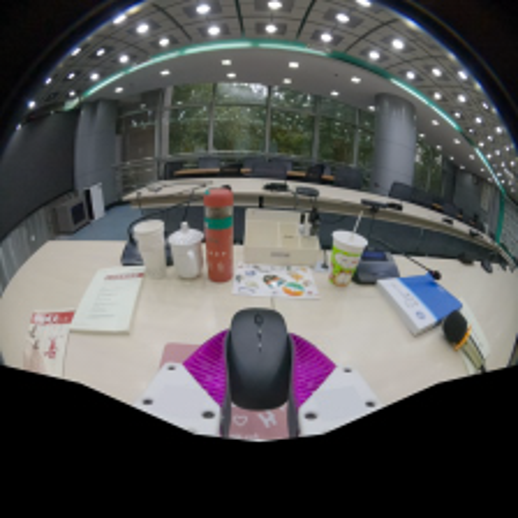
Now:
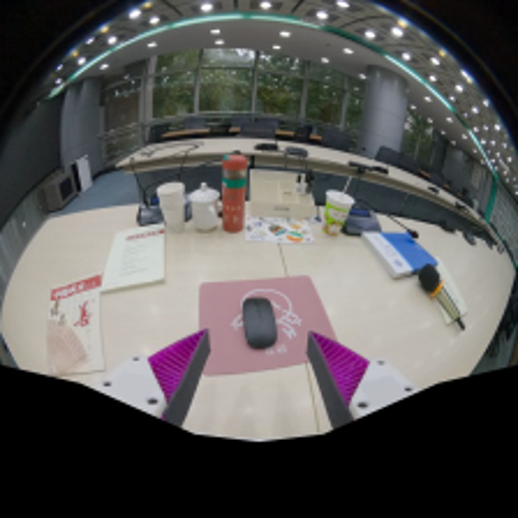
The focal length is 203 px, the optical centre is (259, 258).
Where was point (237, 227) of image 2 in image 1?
[223, 277]
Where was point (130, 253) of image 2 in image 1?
[104, 294]
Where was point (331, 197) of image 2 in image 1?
[339, 239]
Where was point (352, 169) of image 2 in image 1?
[366, 209]
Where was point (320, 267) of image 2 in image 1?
[322, 329]
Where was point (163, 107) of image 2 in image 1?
[180, 144]
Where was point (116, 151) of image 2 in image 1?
[133, 184]
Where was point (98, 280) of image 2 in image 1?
[70, 317]
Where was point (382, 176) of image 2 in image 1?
[396, 213]
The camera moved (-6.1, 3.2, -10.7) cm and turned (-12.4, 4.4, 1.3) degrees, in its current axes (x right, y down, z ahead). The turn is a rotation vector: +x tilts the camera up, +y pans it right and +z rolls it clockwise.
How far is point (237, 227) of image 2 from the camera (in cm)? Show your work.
In image 1: (223, 277)
Lens distortion: small
Corrected for the turn = (223, 277) rotated by (12.4, -4.4, -1.3) degrees = (206, 234)
Parallax in x = 206 - 237 = -31 px
Pixels from centre = 206 - 259 = -53 px
Depth = (focal length * move right - pixels from centre * move ahead) / parallax = (203 * (-6.1) - (-53) * (-10.7)) / (-31) = (-1238.3 - 567.1) / (-31) = -1805.4 / (-31) = 58.2 cm
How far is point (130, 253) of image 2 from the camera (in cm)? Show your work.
In image 1: (104, 294)
Lens distortion: too large to triangulate
Estimated depth ≈ 47.9 cm
